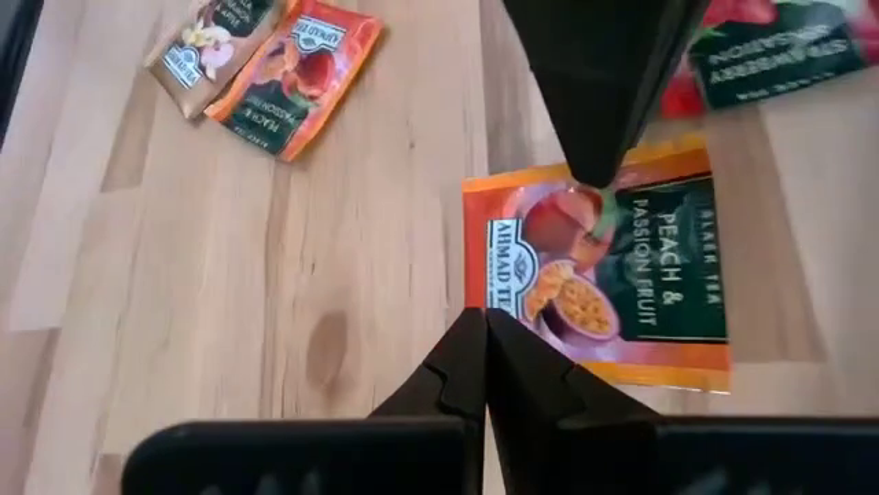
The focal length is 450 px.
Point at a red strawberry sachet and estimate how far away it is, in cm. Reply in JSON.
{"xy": [773, 46], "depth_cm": 13.6}
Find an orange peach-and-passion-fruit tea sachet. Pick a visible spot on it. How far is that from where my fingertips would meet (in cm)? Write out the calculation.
Where the fingertips would meet: pixel (490, 323), depth: about 10.9 cm
Orange peach-and-passion-fruit tea sachet: pixel (594, 260), depth: about 14.0 cm
Ahead = object depth - fingertip depth = 14.0 - 10.9 = 3.1 cm
Right of the fingertips: about 3.5 cm
Down from the fingertips: about -1.4 cm
Distance = sqrt(ahead^2 + right^2 + down^2) = sqrt(3.1^2 + 3.5^2 + (-1.4)^2) = 4.9 cm
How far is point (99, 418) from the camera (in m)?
0.194
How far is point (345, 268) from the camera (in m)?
0.172
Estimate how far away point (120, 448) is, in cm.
18.5
